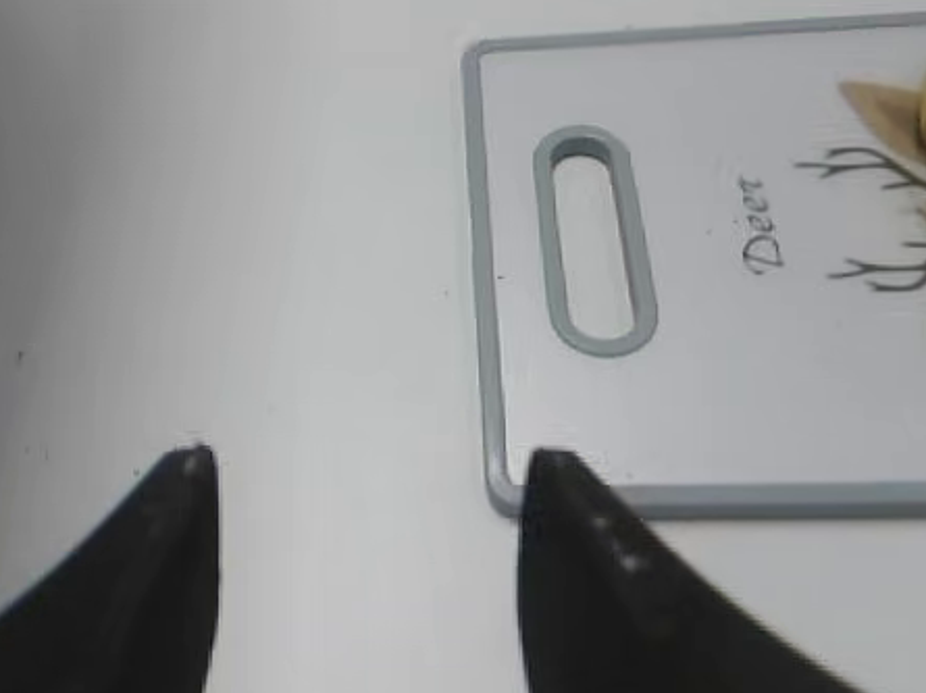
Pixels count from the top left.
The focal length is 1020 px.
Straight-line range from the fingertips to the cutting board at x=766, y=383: 28.3 cm.
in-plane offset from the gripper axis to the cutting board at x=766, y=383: Right 14.4 cm, down 9.8 cm.
